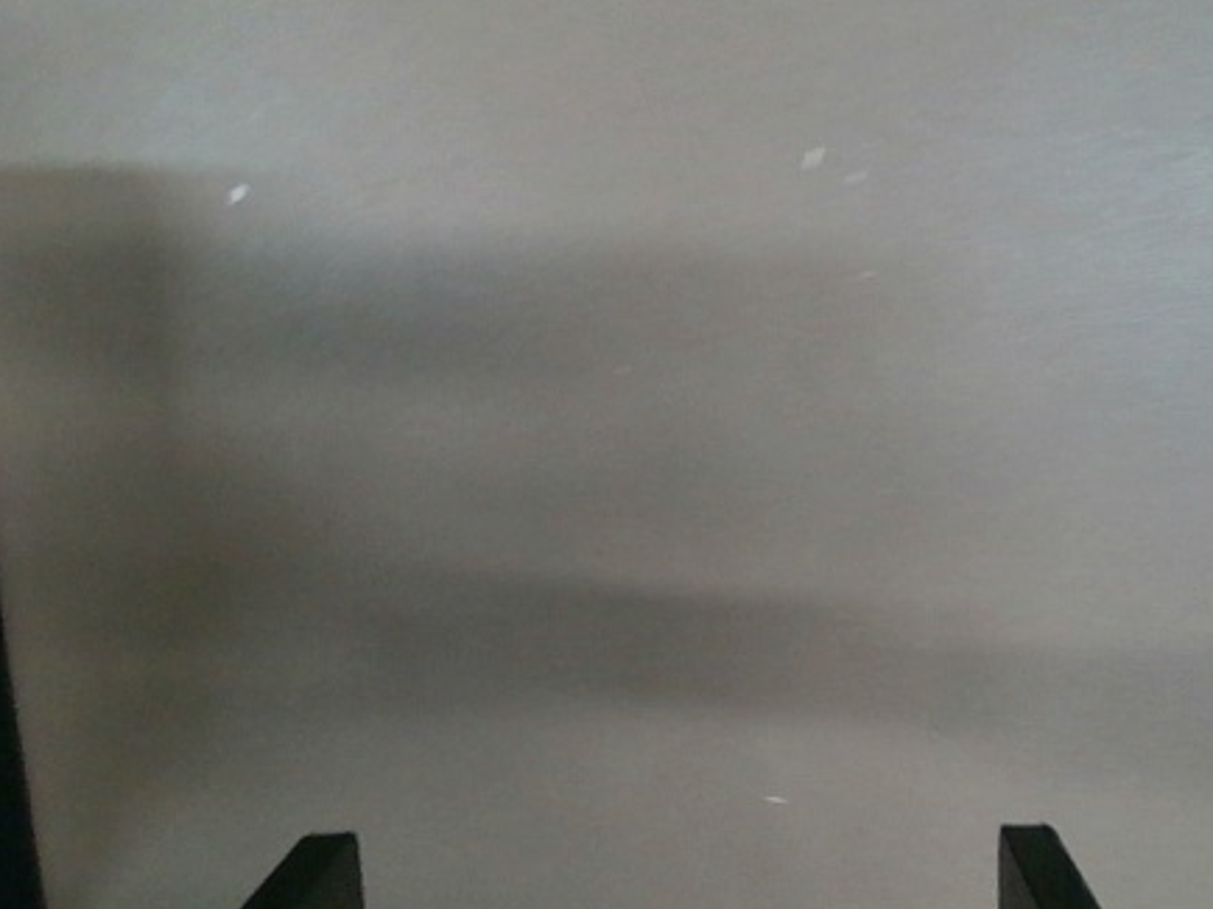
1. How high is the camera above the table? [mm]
Roughly 251mm
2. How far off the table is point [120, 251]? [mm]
Roughly 0mm
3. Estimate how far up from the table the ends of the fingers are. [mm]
Roughly 103mm
